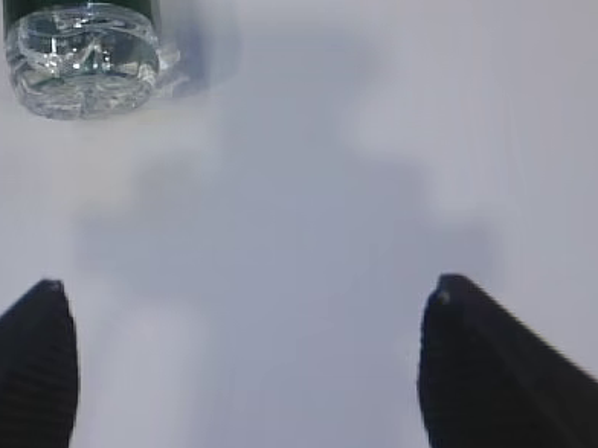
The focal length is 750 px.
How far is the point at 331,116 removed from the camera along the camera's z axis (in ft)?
1.029

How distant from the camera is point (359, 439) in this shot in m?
0.294

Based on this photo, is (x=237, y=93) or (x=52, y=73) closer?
(x=52, y=73)

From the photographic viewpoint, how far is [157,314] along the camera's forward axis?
0.310m

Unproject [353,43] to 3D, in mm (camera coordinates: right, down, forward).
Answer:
(23, -77, 317)

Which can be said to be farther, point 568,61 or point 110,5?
point 568,61

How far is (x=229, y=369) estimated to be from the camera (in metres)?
0.303

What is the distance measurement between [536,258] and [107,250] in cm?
17.2

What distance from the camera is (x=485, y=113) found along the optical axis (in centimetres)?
30.6

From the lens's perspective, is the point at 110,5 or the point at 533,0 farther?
the point at 533,0

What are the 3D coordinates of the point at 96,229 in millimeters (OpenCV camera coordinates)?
(-87, 2, 319)

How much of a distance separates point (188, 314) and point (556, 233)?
147mm

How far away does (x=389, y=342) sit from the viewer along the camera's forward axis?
298mm

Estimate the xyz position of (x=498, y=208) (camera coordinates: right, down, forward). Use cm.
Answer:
(7.7, -0.7, 30.0)

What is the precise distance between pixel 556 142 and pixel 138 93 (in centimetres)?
16.9

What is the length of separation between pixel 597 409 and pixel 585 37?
0.256 metres

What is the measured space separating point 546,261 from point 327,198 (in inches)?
3.40

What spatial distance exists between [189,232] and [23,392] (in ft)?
0.717

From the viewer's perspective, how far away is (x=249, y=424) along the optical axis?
30.0 cm

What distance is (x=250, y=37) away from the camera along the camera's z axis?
0.324 meters

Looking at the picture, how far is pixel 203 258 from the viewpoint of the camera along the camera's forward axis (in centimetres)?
31.1
